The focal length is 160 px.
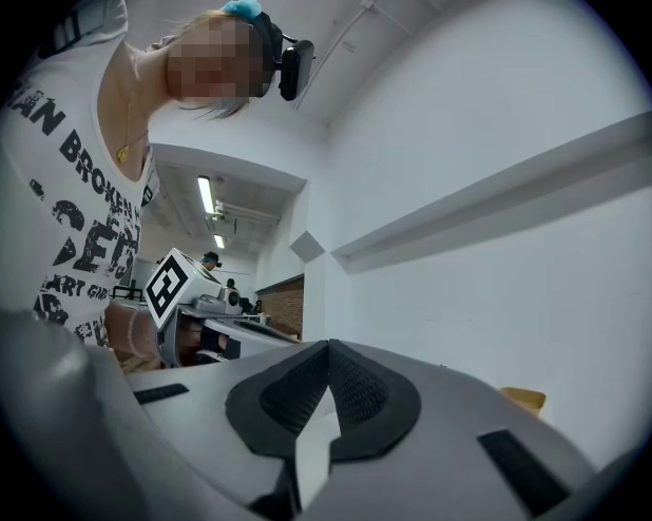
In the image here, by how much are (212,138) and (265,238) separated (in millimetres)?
4314

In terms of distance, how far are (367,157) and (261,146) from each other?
0.982 metres

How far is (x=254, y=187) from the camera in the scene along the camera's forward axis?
9.504ft

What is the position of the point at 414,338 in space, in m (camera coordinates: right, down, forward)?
(0.424, 0.376, 0.663)

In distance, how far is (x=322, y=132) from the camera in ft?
5.370

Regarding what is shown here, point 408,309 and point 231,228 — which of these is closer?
point 408,309

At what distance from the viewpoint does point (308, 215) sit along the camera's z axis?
117.7 centimetres

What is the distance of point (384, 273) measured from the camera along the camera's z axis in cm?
90.2

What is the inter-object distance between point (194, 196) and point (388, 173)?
4254 mm

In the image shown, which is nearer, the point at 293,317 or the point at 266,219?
the point at 293,317

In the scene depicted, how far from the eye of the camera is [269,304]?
3934 mm

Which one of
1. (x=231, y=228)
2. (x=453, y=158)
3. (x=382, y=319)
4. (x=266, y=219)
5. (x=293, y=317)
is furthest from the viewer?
(x=231, y=228)

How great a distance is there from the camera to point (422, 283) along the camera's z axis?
682 millimetres

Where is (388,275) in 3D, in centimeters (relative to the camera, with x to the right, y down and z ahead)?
(36.0, 8.8, 87.1)

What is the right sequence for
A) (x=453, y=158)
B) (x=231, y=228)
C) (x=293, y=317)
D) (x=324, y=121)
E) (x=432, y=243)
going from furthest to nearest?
(x=231, y=228), (x=293, y=317), (x=324, y=121), (x=432, y=243), (x=453, y=158)

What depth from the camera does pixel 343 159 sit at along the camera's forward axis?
1.202 m

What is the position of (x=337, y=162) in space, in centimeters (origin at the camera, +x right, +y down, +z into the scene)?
(9.5, -87.7, 129.8)

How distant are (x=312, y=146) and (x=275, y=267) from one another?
2.237 meters

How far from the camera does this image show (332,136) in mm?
1501

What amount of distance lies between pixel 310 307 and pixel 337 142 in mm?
1575

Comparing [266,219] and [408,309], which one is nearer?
[408,309]

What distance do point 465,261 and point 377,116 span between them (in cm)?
112.3

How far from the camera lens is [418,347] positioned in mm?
633
